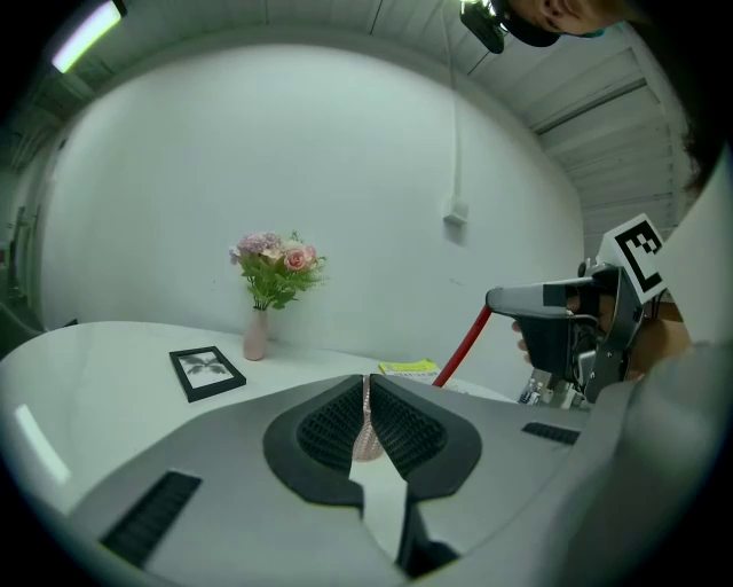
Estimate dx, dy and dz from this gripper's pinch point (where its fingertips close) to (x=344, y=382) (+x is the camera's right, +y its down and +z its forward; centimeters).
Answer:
(-2.1, 0.0, -1.5)

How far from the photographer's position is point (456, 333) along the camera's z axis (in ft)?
2.220

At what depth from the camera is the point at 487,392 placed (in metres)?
0.434

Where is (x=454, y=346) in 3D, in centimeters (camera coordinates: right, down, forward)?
(37.7, 23.4, 68.0)

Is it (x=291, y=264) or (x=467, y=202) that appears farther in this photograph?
(x=467, y=202)

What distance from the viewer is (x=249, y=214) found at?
1.547 ft

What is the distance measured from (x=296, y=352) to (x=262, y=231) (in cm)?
39.8

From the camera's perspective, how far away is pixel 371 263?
0.572 meters

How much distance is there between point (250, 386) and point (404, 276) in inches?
21.54

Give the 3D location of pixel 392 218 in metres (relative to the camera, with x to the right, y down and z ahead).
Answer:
(0.091, -0.261, 0.576)

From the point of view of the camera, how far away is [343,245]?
0.547m

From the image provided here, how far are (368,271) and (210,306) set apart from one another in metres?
0.553

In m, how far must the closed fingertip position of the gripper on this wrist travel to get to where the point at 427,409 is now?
0.049

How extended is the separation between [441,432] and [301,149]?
0.749m

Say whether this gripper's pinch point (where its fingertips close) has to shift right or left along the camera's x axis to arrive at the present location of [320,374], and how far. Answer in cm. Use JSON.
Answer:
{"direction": "left", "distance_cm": 12.7}

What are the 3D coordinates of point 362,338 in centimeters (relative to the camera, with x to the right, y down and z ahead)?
(-1.4, 16.0, 58.7)

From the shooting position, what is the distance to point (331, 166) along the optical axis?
51.4 cm

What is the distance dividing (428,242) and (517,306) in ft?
1.755

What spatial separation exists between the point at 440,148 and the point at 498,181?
0.400m

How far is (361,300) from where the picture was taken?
0.576 metres

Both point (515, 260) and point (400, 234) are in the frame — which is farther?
point (515, 260)

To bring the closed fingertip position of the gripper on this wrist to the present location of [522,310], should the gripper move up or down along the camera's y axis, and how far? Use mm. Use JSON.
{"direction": "up", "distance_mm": 38}

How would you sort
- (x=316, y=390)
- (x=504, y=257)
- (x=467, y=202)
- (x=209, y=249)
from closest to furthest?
(x=316, y=390)
(x=209, y=249)
(x=467, y=202)
(x=504, y=257)

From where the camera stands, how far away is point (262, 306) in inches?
15.22

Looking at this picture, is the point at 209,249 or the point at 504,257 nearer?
the point at 209,249

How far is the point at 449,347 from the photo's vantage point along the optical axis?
674 millimetres

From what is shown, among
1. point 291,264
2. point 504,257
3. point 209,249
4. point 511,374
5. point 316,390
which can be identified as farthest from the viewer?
point 511,374
